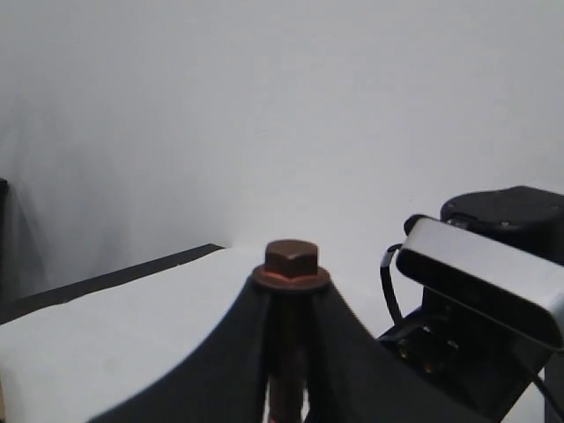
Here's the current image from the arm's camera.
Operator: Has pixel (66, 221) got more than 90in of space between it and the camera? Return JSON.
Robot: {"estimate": false}
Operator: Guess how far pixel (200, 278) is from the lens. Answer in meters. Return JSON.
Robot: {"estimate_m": 0.767}
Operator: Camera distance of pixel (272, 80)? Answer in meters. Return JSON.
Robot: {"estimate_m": 0.856}
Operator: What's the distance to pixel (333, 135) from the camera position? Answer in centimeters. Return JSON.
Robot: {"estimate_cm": 81.4}
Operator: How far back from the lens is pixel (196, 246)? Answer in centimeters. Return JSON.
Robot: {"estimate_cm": 100.3}
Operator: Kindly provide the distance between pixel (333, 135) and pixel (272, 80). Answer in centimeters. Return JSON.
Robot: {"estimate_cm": 16.7}
